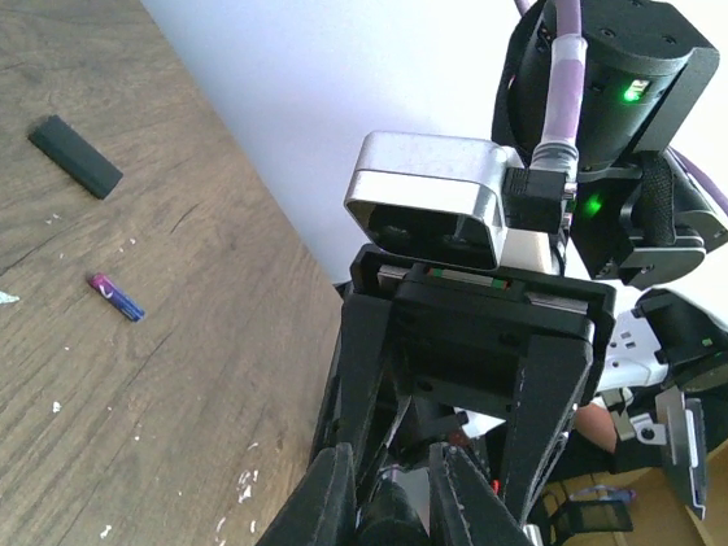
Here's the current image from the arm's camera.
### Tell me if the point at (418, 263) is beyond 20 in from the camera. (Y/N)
N

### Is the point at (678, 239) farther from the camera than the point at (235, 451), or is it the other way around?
the point at (235, 451)

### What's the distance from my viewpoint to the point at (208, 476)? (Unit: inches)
14.9 in

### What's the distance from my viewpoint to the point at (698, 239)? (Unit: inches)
9.2 in

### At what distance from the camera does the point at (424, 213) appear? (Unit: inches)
5.3 in

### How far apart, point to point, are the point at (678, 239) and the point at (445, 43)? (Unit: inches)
19.2 in

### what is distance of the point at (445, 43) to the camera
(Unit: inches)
25.0 in

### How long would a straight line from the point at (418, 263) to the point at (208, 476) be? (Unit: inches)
10.9 in

